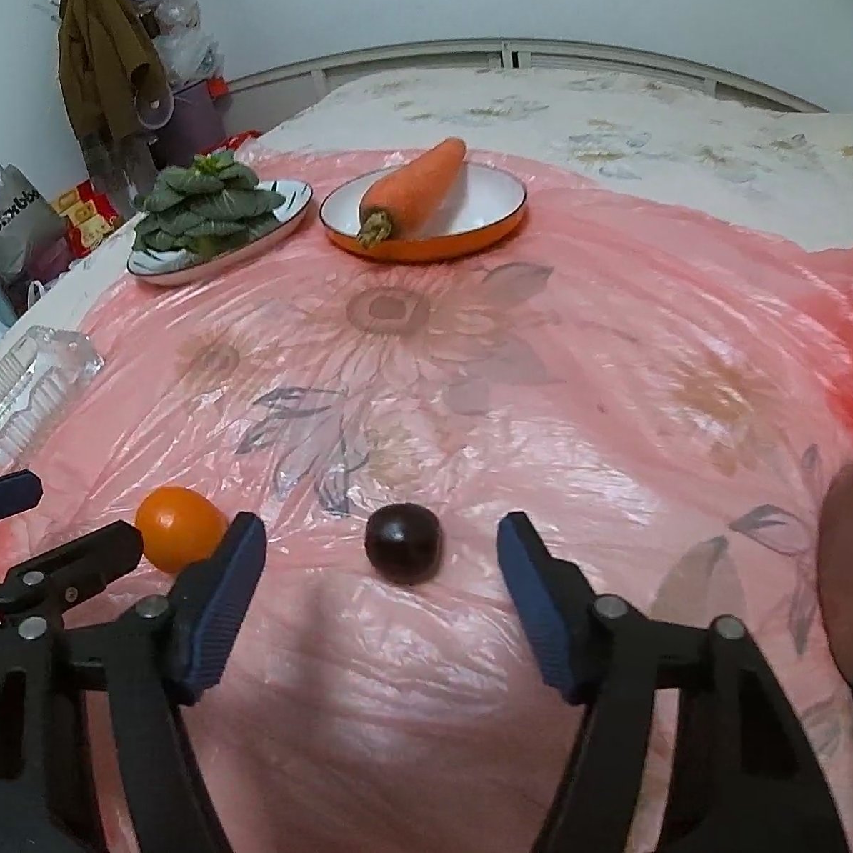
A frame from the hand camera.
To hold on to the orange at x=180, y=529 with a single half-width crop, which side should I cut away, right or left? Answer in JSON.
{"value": "right"}
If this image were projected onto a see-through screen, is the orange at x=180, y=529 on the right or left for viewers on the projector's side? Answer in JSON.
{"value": "left"}
